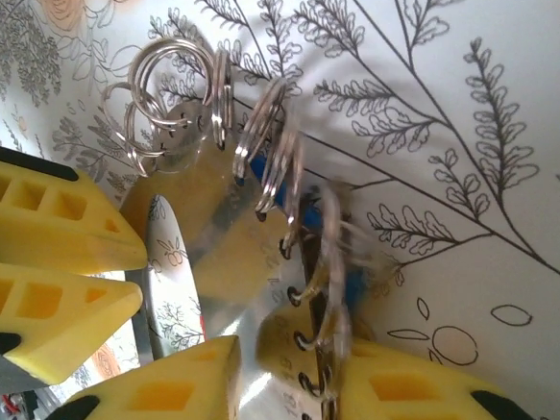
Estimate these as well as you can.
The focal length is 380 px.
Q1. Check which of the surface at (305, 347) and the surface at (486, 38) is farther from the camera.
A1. The surface at (305, 347) is farther.

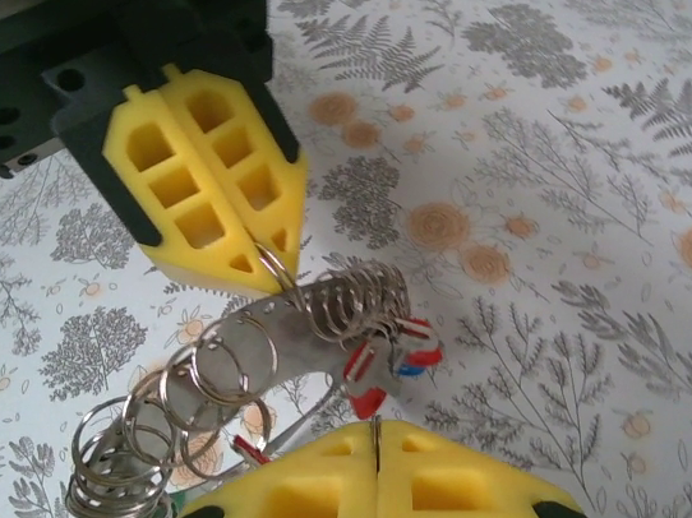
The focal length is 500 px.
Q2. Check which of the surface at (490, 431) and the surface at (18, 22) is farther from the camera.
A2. The surface at (490, 431) is farther.

